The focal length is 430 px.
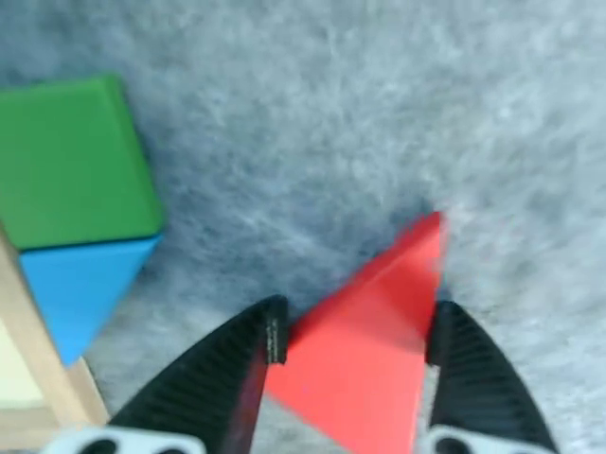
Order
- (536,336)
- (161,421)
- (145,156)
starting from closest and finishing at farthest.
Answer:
(161,421), (145,156), (536,336)

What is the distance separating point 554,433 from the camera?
0.137 meters

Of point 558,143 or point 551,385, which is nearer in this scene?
point 558,143

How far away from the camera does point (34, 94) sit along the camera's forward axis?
0.085 meters

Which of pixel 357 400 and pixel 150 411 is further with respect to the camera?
pixel 357 400

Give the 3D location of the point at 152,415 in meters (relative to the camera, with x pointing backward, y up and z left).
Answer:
(-0.079, -0.035, 0.030)

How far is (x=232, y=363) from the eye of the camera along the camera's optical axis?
0.093 m

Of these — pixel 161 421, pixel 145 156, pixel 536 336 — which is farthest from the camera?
pixel 536 336

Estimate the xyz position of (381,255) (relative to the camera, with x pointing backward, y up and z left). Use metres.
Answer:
(-0.108, -0.007, -0.017)

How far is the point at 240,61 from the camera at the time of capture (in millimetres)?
90

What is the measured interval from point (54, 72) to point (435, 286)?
0.323 feet

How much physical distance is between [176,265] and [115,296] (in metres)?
0.016

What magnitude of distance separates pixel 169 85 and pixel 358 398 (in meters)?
0.095

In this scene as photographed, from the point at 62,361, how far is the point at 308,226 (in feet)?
0.252

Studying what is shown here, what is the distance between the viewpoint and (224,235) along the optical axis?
108 millimetres

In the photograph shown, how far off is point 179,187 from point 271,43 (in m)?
0.040

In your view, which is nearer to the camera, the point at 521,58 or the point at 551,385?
the point at 521,58

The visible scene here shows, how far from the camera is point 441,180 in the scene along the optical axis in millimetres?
101

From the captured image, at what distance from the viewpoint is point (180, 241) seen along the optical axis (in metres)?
0.109

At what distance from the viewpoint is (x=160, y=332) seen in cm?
12.2

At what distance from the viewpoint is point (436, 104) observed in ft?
0.307

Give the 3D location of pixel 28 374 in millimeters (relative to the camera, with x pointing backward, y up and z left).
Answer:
(-125, -43, 84)

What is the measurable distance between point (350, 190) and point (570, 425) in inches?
4.19
